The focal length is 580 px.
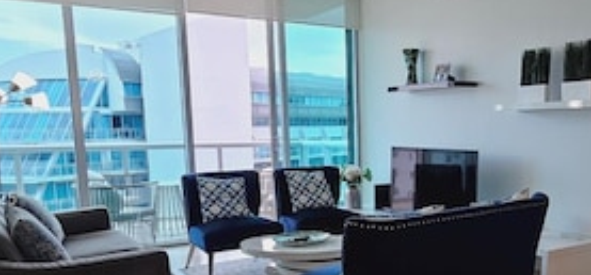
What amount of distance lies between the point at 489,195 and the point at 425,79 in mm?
1362

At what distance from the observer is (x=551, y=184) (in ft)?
13.4

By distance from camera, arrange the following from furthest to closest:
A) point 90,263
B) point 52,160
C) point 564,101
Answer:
point 52,160
point 564,101
point 90,263

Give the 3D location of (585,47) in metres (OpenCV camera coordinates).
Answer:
(1.93, -0.61, 3.66)

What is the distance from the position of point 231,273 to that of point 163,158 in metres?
1.85

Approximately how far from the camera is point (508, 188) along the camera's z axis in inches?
178

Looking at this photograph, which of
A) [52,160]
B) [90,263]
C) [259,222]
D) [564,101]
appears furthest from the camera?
[52,160]

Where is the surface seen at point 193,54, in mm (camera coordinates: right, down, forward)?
(-909, -769, 6069)

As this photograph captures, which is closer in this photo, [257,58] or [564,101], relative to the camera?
[564,101]

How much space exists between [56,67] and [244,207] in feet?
6.82

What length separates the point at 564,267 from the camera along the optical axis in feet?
11.7

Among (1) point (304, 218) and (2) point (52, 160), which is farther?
(2) point (52, 160)

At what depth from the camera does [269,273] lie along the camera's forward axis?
389cm

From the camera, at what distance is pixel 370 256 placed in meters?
2.48

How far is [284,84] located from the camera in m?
6.40

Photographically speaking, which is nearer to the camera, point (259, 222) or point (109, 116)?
point (259, 222)

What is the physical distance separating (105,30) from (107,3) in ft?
0.90

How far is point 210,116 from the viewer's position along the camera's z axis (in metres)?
6.23

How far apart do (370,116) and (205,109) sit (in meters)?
1.72

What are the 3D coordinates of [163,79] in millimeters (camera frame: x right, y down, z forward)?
(-1183, -519, 6069)

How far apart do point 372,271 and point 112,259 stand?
1199 mm

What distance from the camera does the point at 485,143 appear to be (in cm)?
479

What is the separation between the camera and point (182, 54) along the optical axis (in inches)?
236
